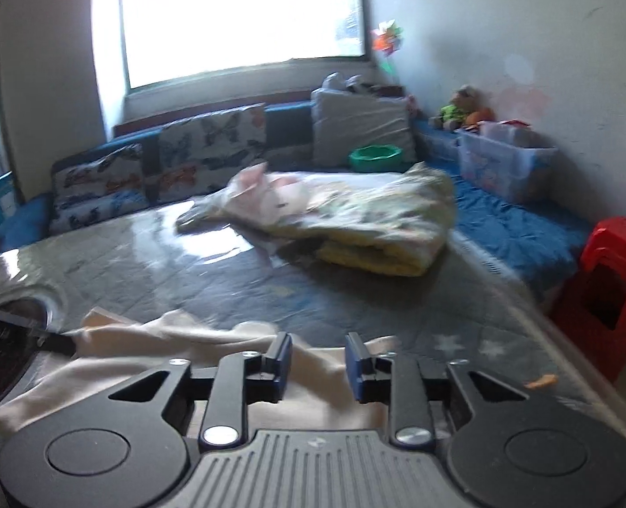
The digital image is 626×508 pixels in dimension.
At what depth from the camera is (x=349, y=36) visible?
2424 millimetres

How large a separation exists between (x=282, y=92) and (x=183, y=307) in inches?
87.51

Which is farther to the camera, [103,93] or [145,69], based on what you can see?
[145,69]

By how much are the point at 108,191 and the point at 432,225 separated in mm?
1791

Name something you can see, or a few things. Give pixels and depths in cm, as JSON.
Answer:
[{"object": "cloth", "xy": [176, 348], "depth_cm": 21.9}]

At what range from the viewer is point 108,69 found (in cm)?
167.5

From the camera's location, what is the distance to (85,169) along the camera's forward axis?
4.947 feet

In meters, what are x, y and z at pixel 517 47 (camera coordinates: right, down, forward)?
(0.958, -0.984, 1.094)

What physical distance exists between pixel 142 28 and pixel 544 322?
3003mm

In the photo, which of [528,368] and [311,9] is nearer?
[528,368]

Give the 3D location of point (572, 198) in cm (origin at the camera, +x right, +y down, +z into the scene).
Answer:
(110.4, -24.6, 106.4)

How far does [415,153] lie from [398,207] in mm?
1594

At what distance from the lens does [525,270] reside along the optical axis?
0.792m

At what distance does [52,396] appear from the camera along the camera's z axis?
0.162m

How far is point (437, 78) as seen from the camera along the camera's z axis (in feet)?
5.773

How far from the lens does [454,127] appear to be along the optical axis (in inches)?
62.36

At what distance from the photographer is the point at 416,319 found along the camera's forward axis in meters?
0.260

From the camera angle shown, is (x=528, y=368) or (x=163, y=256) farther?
(x=163, y=256)
